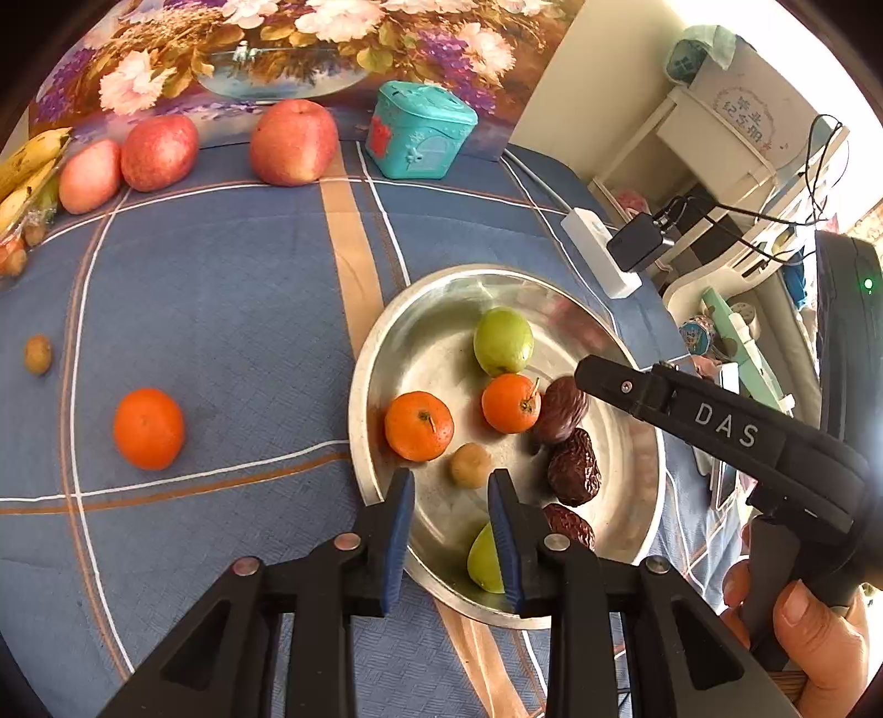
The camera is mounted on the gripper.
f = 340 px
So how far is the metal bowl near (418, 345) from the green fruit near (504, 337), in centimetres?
5.2cm
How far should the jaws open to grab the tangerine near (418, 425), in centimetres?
3.5cm
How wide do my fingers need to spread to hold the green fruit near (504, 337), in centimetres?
3.8cm
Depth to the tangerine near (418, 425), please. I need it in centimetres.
16.4cm
